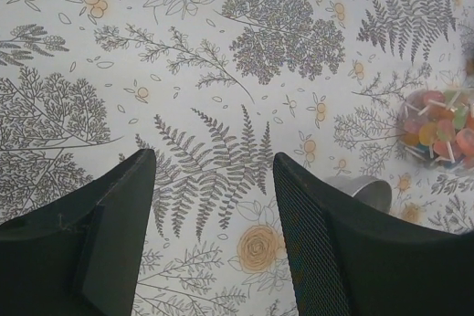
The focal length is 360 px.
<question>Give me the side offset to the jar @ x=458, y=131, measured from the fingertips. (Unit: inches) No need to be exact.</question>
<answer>right by 9</answer>
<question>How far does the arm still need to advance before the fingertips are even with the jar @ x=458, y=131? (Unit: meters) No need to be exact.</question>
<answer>0.12</answer>
